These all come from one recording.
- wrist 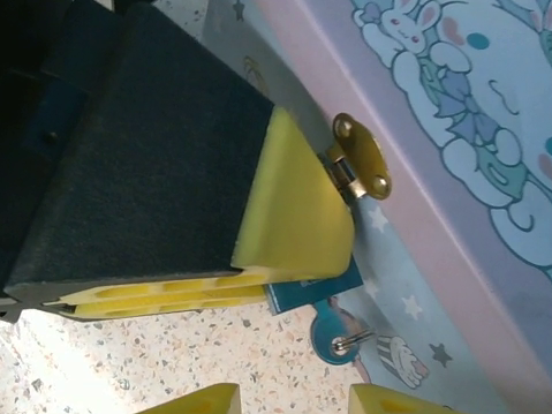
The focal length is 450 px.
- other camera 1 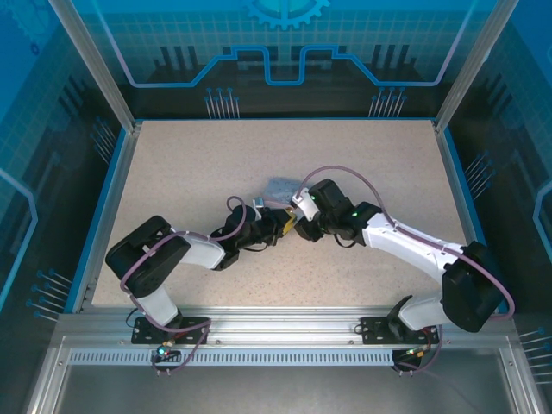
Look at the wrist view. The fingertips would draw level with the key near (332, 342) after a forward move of 0.031 m.
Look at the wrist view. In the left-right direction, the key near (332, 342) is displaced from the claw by 0.011 m to the right.
